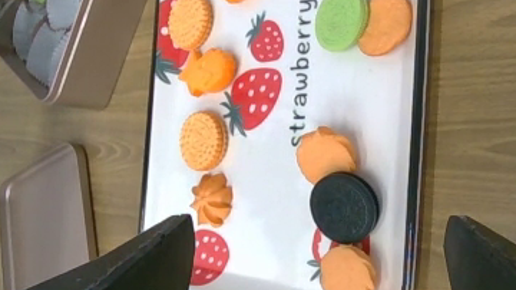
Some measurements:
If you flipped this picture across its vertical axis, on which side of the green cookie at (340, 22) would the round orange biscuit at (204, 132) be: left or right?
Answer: right
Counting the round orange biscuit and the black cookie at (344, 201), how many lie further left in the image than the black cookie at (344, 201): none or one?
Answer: one
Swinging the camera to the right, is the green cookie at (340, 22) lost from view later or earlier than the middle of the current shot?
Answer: later
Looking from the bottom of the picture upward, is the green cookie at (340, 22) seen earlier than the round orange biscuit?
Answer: no
